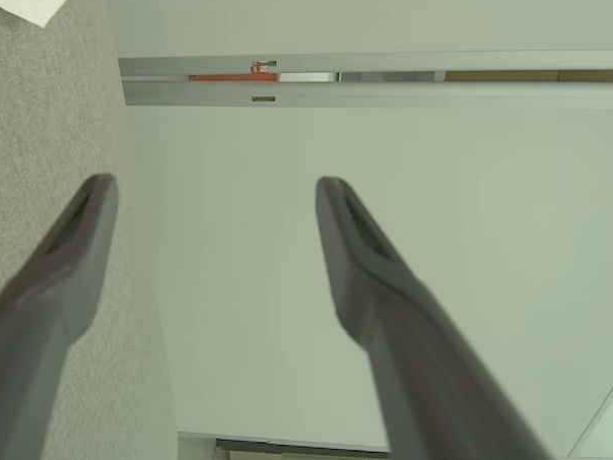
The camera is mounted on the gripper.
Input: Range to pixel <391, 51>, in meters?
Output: 0.717 meters
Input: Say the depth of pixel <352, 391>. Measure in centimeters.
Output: 118.0 centimeters
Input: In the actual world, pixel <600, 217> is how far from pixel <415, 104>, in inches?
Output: 14.7 inches
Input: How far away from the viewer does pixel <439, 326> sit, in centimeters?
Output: 7.9 centimeters
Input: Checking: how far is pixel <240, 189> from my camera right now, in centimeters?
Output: 83.9 centimeters
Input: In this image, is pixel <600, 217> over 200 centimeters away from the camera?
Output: no
